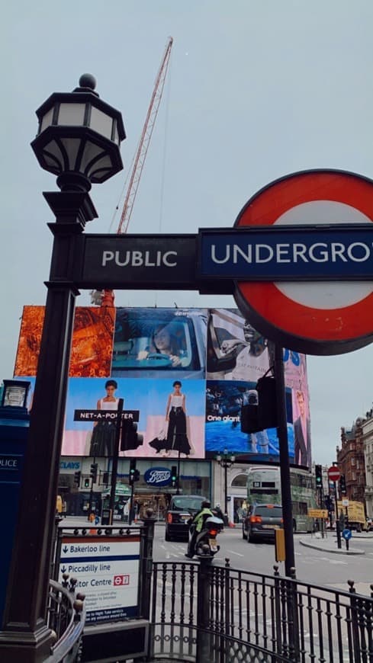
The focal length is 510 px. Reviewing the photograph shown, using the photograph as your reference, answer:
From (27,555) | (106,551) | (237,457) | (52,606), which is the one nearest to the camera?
(27,555)

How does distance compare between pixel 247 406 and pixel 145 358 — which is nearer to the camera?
pixel 247 406

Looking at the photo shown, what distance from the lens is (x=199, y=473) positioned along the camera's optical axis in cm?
6344

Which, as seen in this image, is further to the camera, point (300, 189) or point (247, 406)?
point (247, 406)

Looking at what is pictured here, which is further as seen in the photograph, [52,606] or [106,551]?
[106,551]

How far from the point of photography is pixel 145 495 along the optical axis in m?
61.7

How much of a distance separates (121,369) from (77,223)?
65218mm

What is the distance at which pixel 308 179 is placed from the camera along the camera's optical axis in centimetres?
369

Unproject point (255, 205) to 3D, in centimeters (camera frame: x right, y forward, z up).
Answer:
(51, 374, 92)

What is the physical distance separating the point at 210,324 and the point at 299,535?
101 ft

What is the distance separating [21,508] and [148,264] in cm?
178

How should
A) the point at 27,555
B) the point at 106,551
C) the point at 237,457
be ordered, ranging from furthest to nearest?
the point at 237,457 > the point at 106,551 > the point at 27,555

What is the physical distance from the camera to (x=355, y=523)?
199 feet

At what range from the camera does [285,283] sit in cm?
346

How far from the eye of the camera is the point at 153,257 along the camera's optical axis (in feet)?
12.0

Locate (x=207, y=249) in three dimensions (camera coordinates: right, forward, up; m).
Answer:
(0.15, 3.62, 0.58)

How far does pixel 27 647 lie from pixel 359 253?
3078 millimetres

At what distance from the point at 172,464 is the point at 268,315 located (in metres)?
63.6

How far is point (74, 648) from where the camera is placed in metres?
2.61

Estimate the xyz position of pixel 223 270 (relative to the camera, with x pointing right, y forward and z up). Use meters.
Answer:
(0.25, 3.55, 0.42)

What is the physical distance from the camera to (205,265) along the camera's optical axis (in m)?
3.57

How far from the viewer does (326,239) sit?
3.55 metres

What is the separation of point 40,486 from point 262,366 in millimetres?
64863
